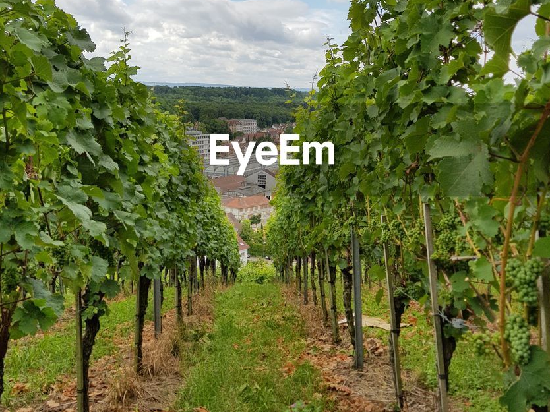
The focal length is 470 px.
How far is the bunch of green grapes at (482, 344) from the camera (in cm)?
178.5
